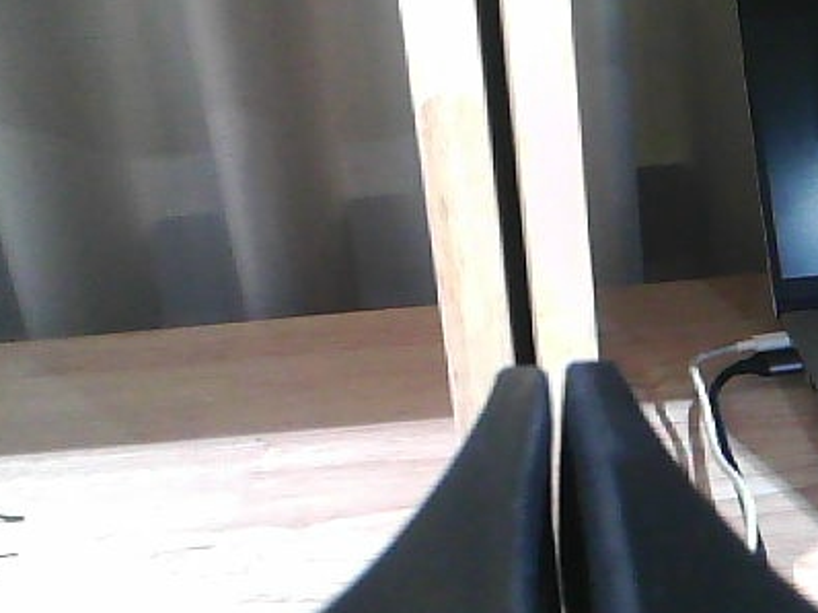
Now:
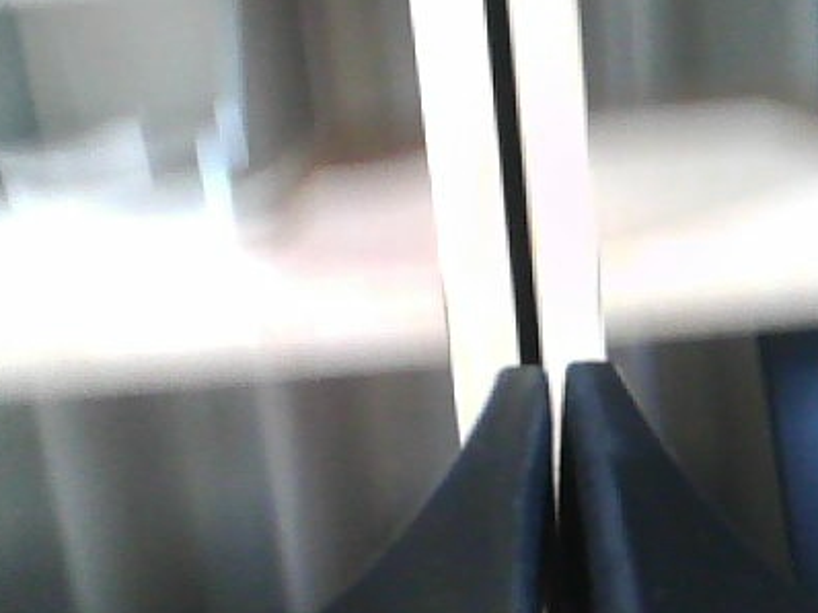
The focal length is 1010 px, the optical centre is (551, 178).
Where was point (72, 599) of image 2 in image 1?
[13, 288]
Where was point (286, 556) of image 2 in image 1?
[237, 244]
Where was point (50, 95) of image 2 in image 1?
out of view
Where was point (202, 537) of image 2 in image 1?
[149, 226]
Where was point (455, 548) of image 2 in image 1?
on the gripper
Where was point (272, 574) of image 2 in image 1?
[223, 265]
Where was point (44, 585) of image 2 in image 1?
out of view
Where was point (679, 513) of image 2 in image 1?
on the gripper
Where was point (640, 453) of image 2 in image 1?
on the gripper
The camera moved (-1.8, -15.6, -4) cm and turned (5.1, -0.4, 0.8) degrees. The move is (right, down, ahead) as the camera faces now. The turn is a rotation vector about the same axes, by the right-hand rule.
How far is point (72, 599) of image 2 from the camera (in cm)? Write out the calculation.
Same point in image 1: (13, 288)
Lens distortion: small
With the camera's turn undone = (13, 288) rotated by (-5.1, 0.4, -0.8) degrees = (17, 387)
Disparity in y = 387 - 599 = -212 px
Pixels from centre = 387 - 178 = 209 px
Depth = (focal length * move down - pixels from centre * move ahead) / disparity = (1010 * (-15.6) - 209 * (-4)) / (-212) = (-15756 - (-836)) / (-212) = -14920 / (-212) = 70.4 cm
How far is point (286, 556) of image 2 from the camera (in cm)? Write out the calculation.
Same point in image 1: (237, 244)
Lens distortion: small
With the camera's turn undone = (237, 244) rotated by (-5.1, 0.4, -0.8) degrees = (243, 339)
Disparity in y = 339 - 556 = -217 px
Pixels from centre = 339 - 178 = 161 px
Depth = (focal length * move down - pixels from centre * move ahead) / disparity = (1010 * (-15.6) - 161 * (-4)) / (-217) = (-15756 - (-644)) / (-217) = -15112 / (-217) = 69.6 cm
